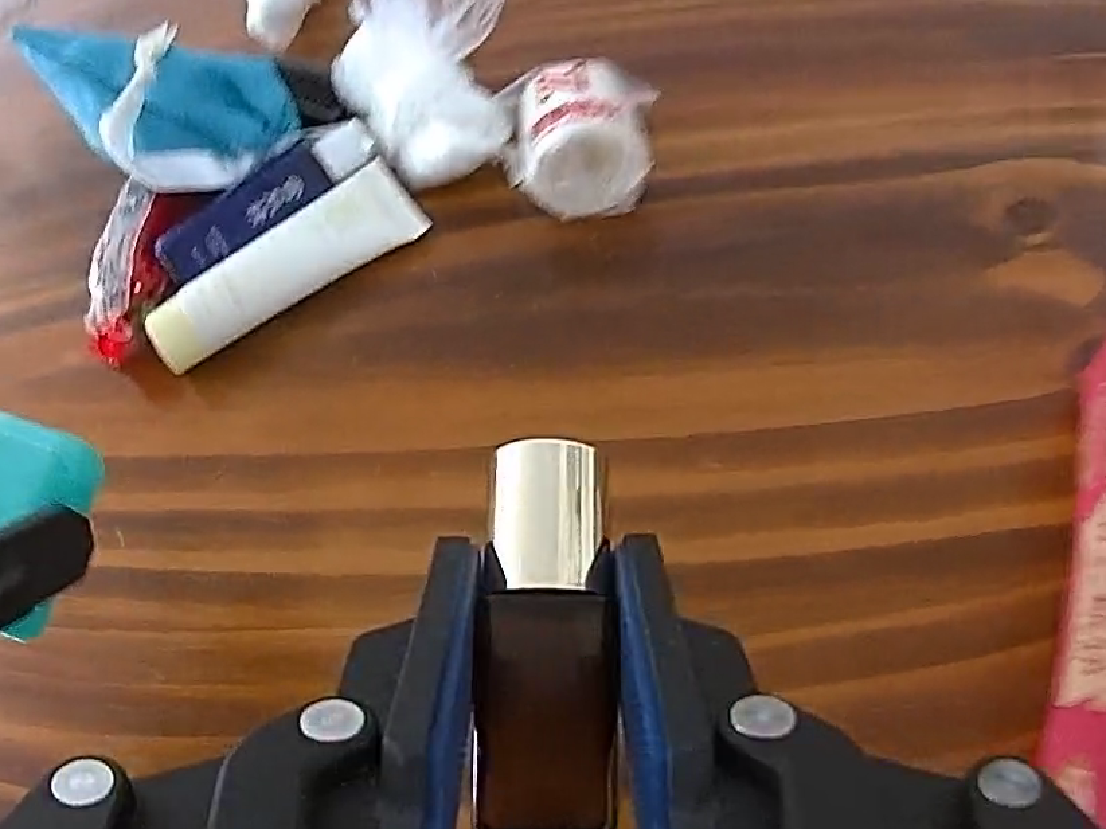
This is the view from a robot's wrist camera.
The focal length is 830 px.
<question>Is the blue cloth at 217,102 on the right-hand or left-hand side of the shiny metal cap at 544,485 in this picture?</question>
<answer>Left.</answer>
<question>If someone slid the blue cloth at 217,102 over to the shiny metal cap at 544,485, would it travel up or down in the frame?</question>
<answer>Down.</answer>
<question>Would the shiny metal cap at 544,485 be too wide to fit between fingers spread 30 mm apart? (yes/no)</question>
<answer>No.</answer>
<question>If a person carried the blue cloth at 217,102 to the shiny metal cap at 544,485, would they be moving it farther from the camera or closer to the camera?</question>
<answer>Closer.</answer>
